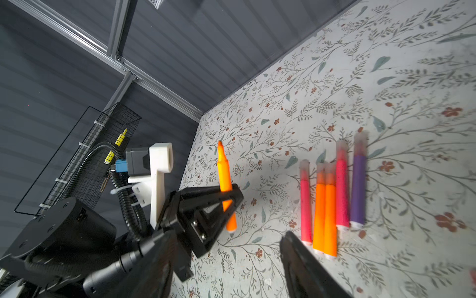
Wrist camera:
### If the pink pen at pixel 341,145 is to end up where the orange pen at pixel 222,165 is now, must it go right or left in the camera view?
left

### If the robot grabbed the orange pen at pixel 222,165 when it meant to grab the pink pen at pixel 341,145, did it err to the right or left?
left

